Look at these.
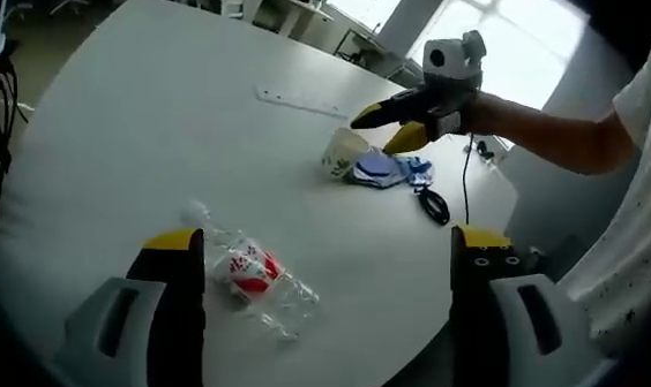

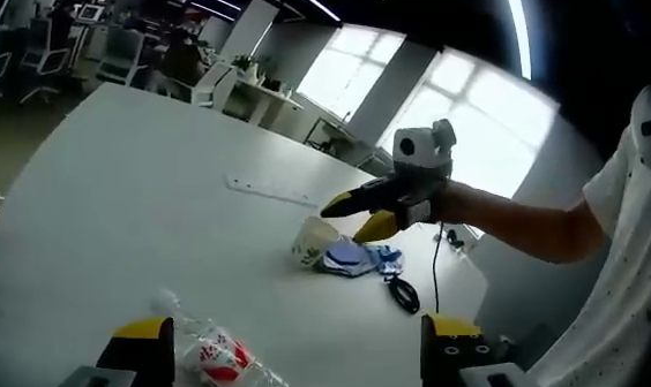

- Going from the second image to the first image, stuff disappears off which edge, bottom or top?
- Top.
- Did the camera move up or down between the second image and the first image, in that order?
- Down.
